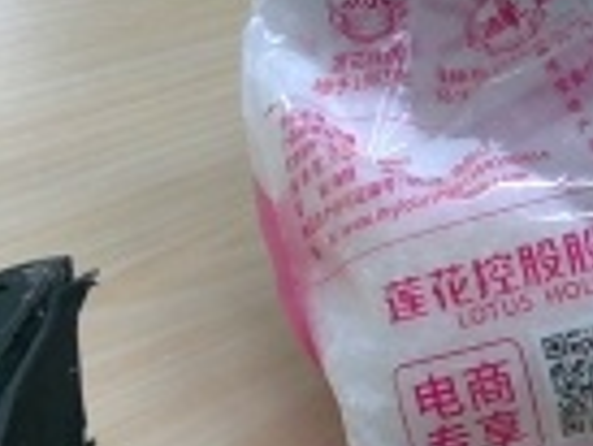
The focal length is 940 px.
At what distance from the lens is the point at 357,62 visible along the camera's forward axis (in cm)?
21.2

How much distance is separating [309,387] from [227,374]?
2.1 centimetres

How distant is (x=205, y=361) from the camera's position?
241 millimetres

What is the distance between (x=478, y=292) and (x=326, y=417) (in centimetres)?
5.9

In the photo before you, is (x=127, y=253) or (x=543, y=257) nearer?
(x=543, y=257)

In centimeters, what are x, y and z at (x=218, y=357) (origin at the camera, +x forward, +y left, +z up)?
(24.4, 2.0, -3.5)

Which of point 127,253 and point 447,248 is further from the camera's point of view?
point 127,253

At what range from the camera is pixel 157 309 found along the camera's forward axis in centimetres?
25.7

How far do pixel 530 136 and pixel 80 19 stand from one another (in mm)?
275

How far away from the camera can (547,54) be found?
0.205m

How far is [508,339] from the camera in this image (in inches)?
7.40

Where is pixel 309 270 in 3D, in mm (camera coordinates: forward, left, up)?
(203, -3, -10)

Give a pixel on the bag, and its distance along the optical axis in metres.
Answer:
(538, 166), 0.202 metres

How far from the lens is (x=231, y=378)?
237 millimetres

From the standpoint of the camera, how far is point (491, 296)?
0.625 ft

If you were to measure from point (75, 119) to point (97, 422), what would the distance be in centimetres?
15.6

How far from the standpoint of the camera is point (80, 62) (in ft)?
1.268
